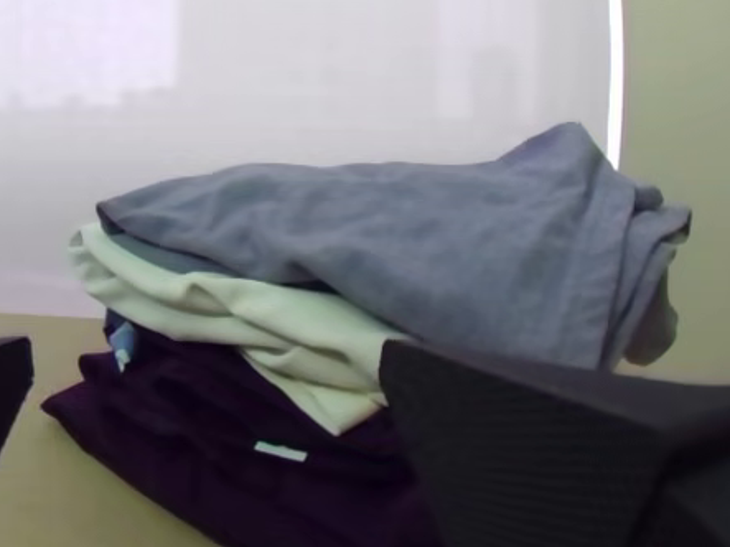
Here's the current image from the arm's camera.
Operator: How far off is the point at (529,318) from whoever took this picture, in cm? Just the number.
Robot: 18.4
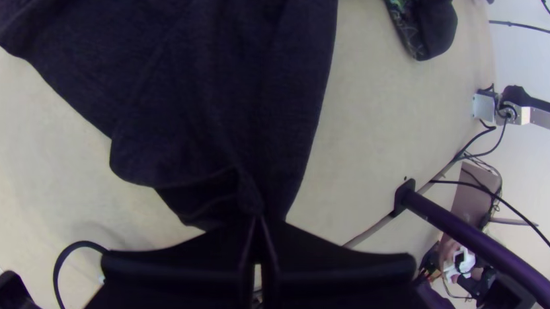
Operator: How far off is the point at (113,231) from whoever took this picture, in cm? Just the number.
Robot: 15.8
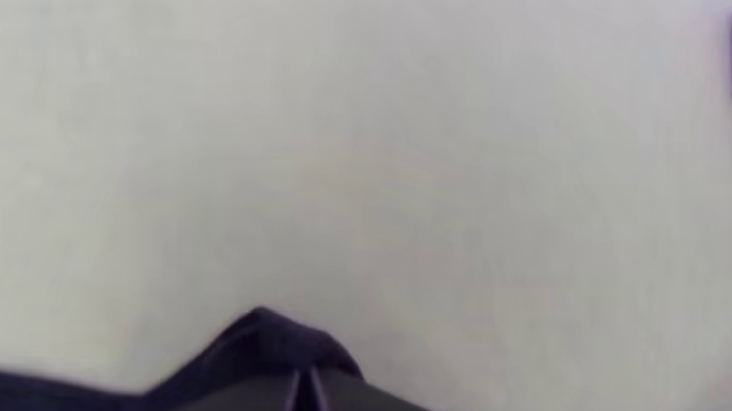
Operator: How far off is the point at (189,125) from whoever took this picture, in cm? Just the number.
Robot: 17.1
